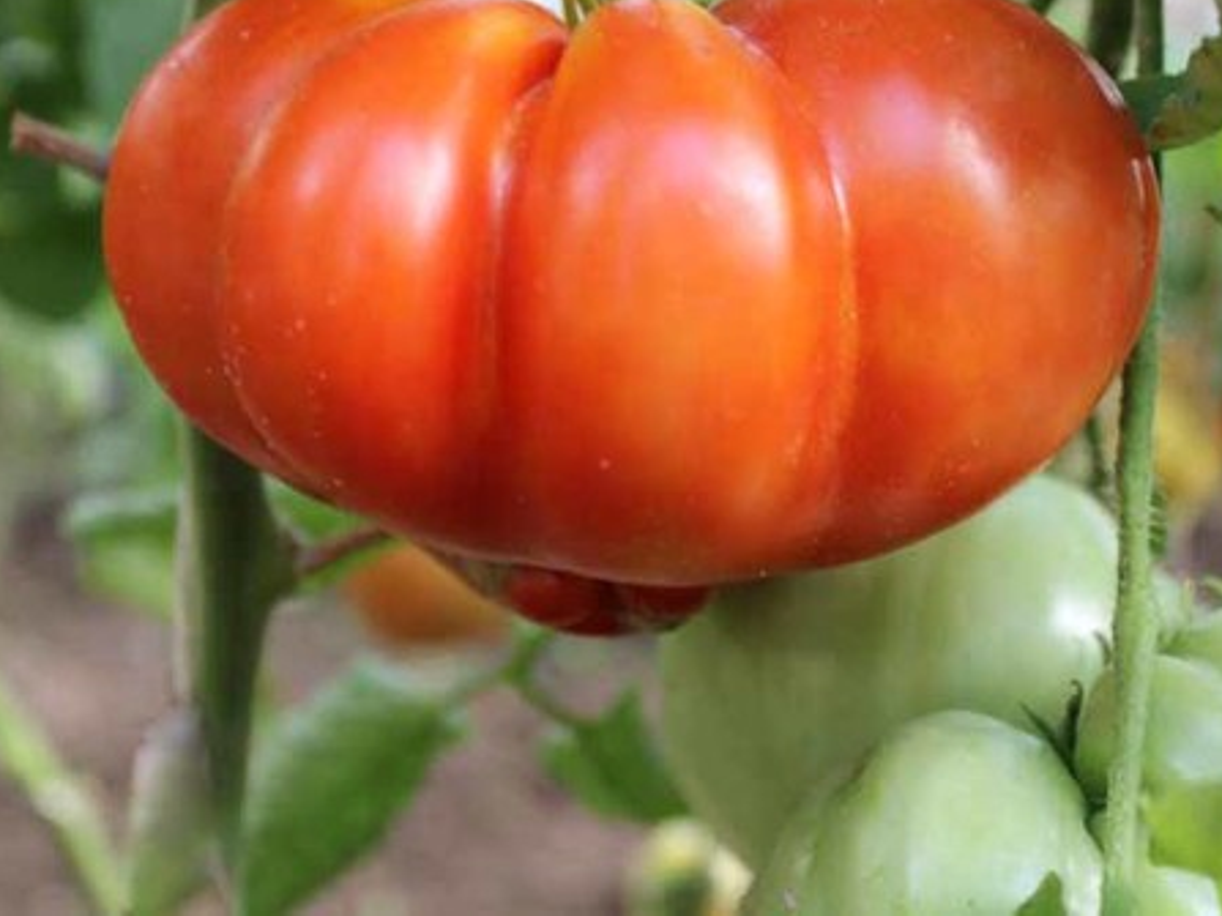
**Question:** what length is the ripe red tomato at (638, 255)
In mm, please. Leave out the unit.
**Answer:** 110

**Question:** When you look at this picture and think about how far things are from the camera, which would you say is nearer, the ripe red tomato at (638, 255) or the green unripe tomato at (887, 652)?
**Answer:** ripe red tomato

